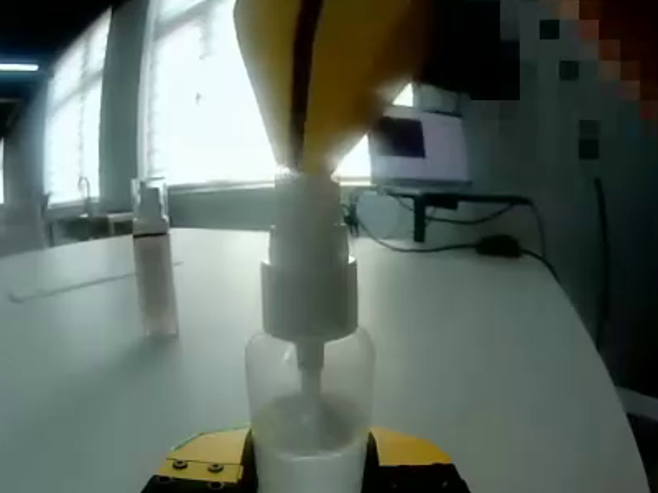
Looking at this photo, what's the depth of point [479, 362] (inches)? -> 8.3 in.
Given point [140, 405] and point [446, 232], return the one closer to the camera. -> Point [140, 405].
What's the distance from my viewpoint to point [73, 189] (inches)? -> 97.0 in.
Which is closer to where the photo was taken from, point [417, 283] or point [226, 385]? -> Point [226, 385].
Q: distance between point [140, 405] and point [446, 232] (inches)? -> 37.9 in.
